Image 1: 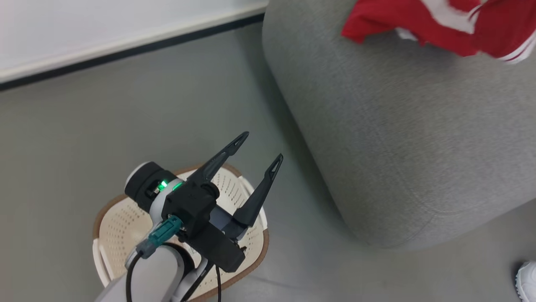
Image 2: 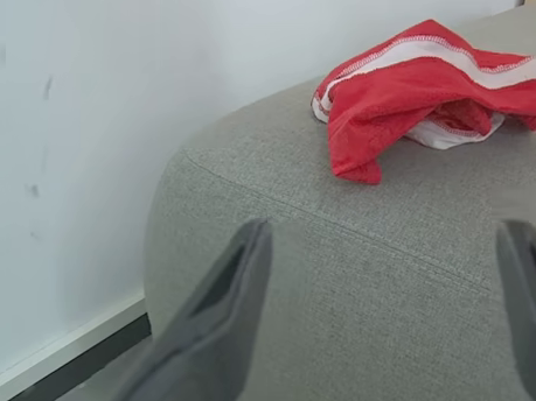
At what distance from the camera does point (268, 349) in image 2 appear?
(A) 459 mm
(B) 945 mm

A

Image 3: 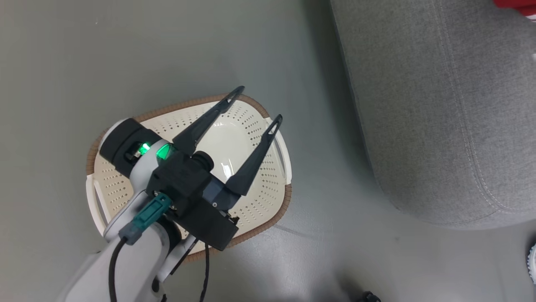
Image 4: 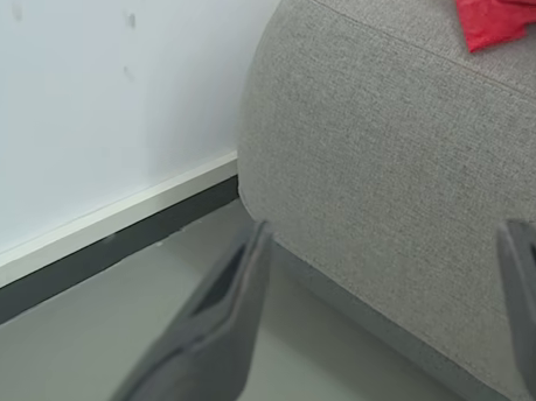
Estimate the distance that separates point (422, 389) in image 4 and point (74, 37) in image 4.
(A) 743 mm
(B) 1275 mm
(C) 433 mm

C

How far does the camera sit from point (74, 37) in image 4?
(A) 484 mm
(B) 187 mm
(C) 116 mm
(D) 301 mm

A

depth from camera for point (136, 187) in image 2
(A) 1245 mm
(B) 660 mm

B

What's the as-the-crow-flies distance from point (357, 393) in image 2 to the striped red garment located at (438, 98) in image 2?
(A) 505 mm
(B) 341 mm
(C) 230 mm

C

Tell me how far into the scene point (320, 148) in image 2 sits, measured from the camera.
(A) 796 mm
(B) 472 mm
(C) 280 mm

B

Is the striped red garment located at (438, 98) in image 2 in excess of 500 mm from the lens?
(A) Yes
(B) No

B

